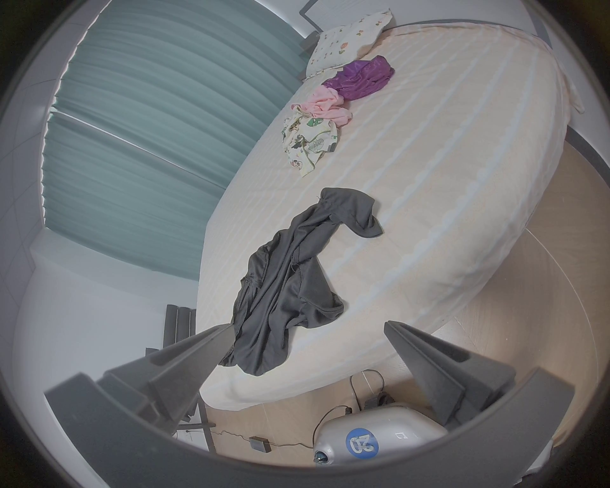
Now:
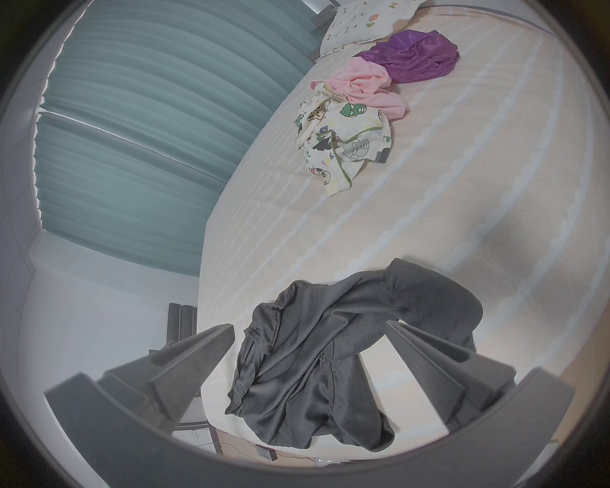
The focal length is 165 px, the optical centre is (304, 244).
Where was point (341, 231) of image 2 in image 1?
[307, 194]
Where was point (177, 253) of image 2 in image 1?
[176, 255]
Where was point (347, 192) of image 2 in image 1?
[312, 172]
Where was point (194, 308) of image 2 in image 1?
[192, 308]
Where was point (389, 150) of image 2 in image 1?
[336, 143]
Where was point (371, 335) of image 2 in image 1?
[320, 238]
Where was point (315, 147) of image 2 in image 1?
[292, 147]
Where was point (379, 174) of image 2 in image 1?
[329, 158]
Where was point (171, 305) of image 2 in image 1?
[168, 306]
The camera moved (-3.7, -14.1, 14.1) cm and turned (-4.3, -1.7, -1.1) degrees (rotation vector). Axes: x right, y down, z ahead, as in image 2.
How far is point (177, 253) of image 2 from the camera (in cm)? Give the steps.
Match in image 1: (176, 255)
Lens distortion: too large to triangulate
Depth ≈ 187.4 cm
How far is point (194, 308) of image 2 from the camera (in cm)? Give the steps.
Match in image 1: (192, 308)
Lens distortion: too large to triangulate
Depth ≈ 195.3 cm
